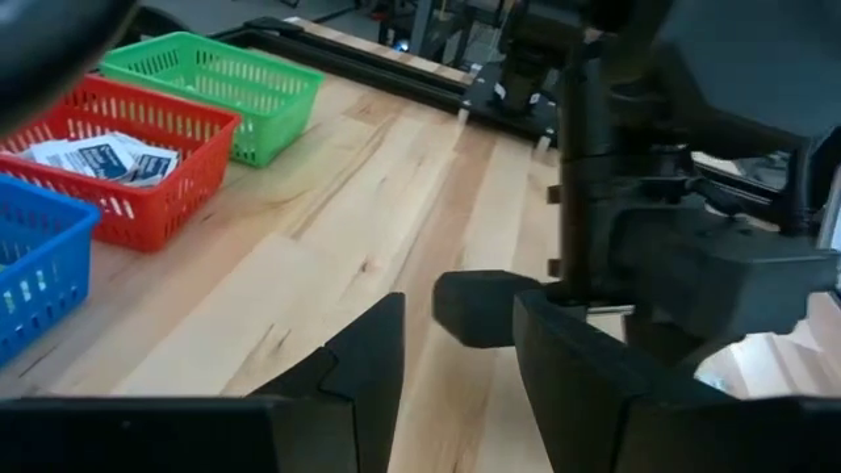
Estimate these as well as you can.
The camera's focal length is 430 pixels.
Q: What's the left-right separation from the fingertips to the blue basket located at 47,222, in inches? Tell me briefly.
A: Approximately 8.0 in left.
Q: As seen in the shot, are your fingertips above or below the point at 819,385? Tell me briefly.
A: In the shot, the fingertips are above the point at 819,385.
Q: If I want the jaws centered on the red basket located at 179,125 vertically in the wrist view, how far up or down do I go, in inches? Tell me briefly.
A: Looks like 1.1 in up.
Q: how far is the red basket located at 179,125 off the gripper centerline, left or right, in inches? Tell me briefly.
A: Roughly 7.7 in left for the red basket located at 179,125.
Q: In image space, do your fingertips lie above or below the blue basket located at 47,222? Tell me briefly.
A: The fingertips appear below the blue basket located at 47,222 in the picture.
